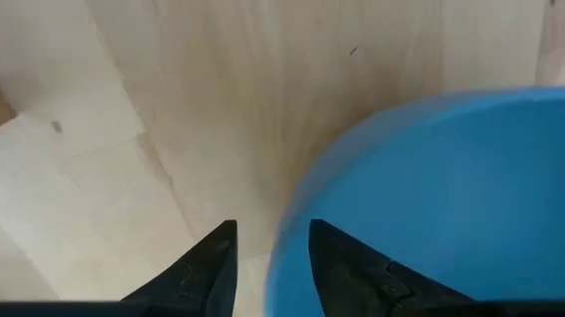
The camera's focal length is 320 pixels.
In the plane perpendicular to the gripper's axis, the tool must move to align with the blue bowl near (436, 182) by 3.1 inches to the right and 0.1 inches up.
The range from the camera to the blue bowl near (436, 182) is 6.0 inches.
